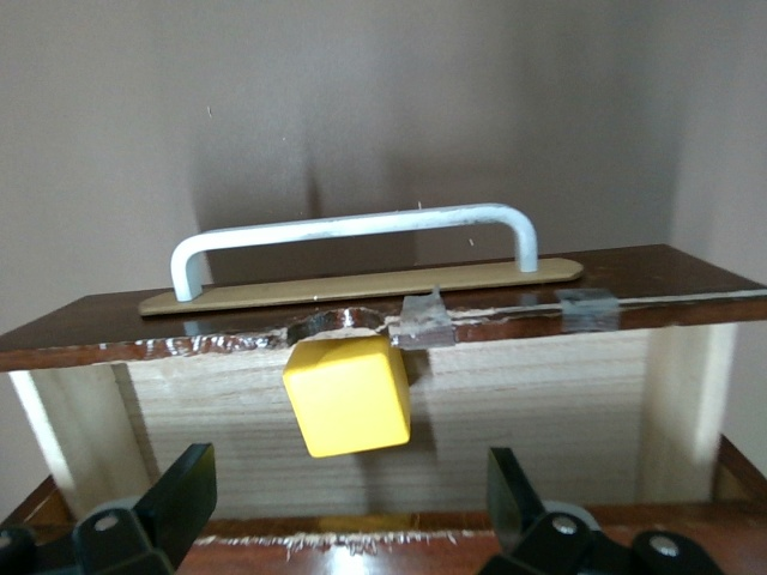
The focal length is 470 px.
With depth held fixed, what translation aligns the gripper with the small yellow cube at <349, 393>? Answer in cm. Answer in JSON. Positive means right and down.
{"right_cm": -0.5, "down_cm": -0.8}

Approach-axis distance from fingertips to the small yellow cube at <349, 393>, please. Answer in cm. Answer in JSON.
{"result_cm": 4.6}

